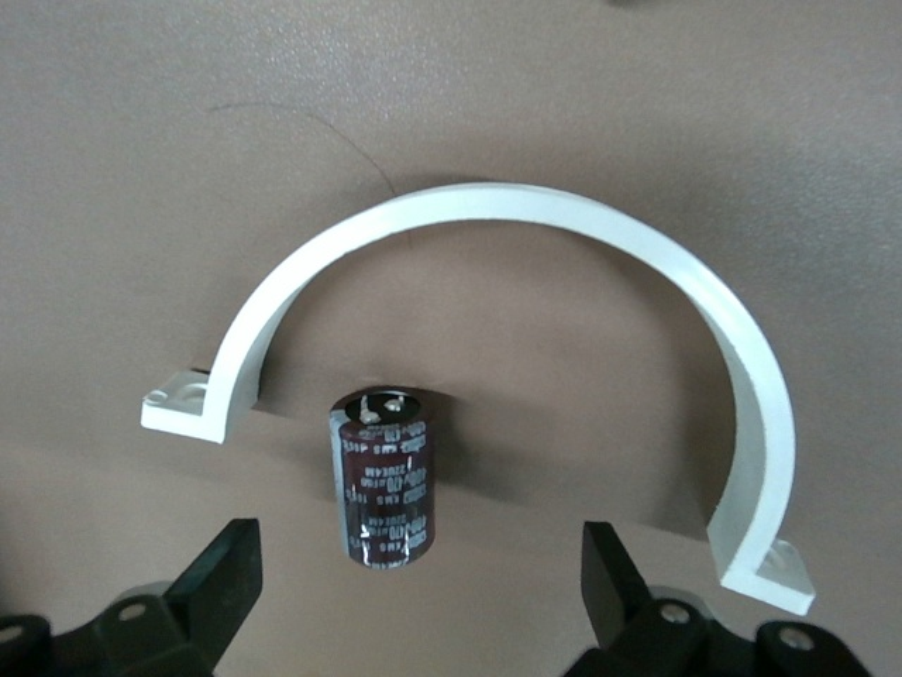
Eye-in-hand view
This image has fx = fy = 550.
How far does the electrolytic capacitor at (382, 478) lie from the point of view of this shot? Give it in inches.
5.9 in
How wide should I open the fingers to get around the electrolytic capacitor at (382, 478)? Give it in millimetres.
28 mm
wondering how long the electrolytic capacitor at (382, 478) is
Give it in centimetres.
5.3 cm
